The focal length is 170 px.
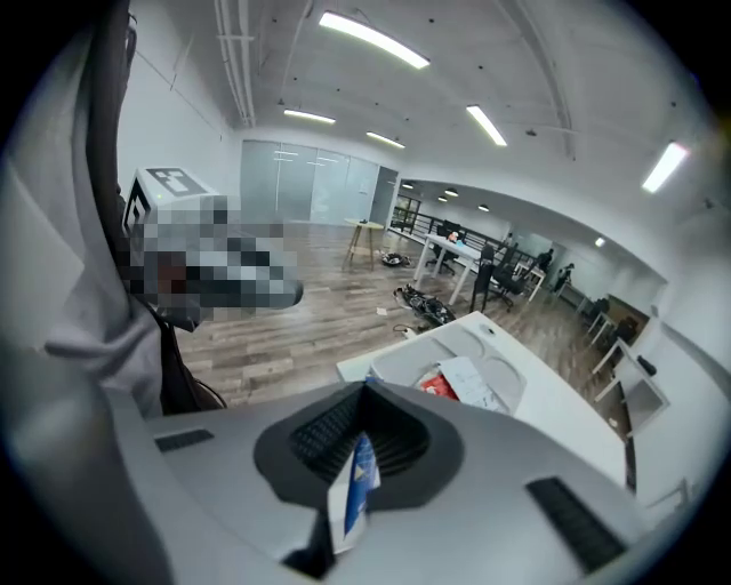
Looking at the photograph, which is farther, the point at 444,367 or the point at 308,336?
the point at 308,336

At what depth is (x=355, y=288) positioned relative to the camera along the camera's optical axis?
215.2cm

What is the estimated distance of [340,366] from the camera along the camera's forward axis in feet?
1.006

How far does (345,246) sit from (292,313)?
2384 mm

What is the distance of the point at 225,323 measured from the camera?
46.74 inches

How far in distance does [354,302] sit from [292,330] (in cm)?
75.5

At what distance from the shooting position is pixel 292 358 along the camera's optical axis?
3.667 ft

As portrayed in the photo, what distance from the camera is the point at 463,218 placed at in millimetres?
4832

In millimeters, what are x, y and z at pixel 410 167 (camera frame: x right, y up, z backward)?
(1408, 4174, -4787)

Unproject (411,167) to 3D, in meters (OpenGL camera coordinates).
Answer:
(1.439, 4.158, -4.764)

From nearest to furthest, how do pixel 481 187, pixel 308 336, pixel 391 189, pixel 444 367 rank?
pixel 444 367
pixel 308 336
pixel 481 187
pixel 391 189

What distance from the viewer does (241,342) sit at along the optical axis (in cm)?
109.8

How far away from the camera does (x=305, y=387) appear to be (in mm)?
959

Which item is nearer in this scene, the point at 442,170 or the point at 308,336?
the point at 308,336

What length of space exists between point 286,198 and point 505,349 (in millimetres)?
5552

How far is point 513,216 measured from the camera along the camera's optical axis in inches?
143.50

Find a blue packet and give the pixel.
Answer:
(355, 487)

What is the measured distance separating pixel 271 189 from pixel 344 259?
11.360 ft
